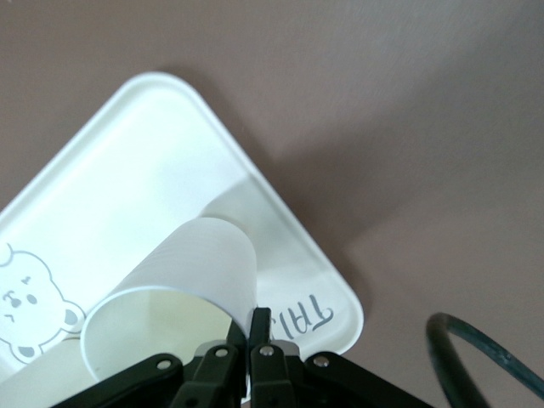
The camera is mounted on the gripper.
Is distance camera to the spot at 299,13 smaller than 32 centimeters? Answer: Yes
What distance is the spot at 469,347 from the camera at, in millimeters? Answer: 225
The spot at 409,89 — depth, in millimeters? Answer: 186
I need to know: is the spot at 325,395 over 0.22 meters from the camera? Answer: No
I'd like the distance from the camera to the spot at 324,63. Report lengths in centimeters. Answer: 18.8
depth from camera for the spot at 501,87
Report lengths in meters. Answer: 0.179
